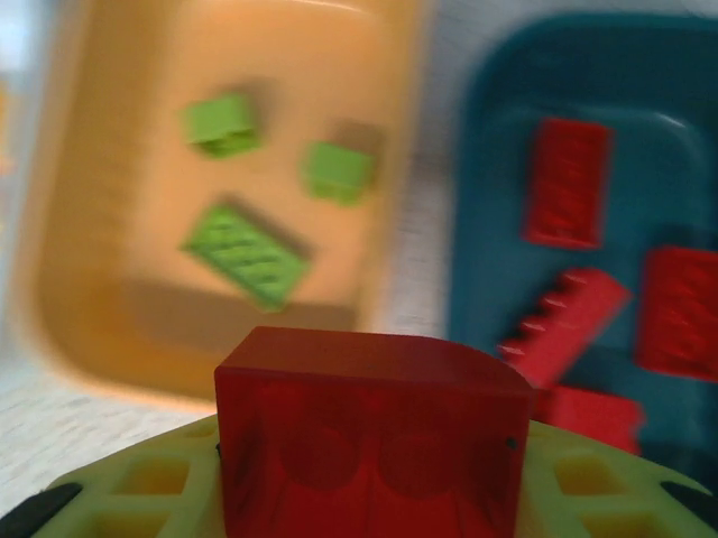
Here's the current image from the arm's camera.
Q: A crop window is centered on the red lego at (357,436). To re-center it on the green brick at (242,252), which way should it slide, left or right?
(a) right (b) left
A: (b)
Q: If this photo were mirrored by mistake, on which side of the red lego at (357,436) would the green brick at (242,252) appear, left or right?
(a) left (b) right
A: (b)
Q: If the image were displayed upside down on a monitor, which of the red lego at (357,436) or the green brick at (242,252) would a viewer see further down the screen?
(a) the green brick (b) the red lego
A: (a)
